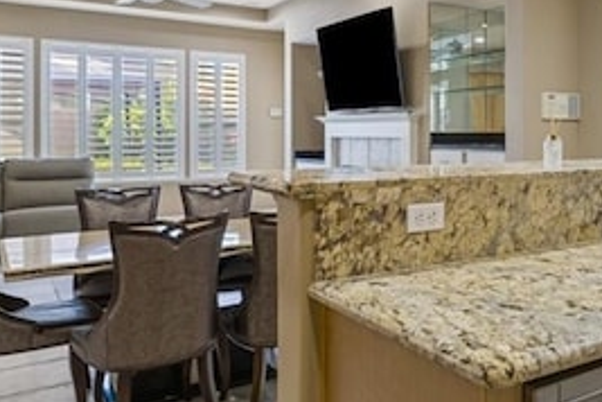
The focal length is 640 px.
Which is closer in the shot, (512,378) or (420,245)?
(512,378)

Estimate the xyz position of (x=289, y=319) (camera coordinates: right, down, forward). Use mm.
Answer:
(-11, 269, 1554)

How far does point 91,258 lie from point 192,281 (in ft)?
2.05

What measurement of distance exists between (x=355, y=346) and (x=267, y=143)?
838 cm

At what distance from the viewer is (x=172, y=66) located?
9099 millimetres

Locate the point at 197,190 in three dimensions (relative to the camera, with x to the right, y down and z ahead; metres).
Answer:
(-0.59, -0.07, 4.35)

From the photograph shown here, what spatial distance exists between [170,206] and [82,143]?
4.23ft

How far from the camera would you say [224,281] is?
3.55m

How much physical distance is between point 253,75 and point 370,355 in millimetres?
8481

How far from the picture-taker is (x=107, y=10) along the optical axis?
8592 millimetres

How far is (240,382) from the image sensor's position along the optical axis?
360 centimetres

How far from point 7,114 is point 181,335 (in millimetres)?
6595

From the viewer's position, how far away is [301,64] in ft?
28.2

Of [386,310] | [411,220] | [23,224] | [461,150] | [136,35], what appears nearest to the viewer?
[386,310]

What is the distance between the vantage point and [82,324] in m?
3.10

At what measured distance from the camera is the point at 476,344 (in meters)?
1.03

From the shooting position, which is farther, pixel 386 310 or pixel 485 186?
pixel 485 186

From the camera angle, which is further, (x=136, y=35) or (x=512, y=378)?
(x=136, y=35)

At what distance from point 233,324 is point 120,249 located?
0.71 m

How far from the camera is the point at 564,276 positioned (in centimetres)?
146

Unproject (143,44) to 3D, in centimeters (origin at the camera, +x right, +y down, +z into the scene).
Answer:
(-190, -203, 896)

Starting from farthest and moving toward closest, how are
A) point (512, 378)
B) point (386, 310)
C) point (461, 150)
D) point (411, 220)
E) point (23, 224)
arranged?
1. point (23, 224)
2. point (461, 150)
3. point (411, 220)
4. point (386, 310)
5. point (512, 378)

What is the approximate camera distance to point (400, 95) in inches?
237
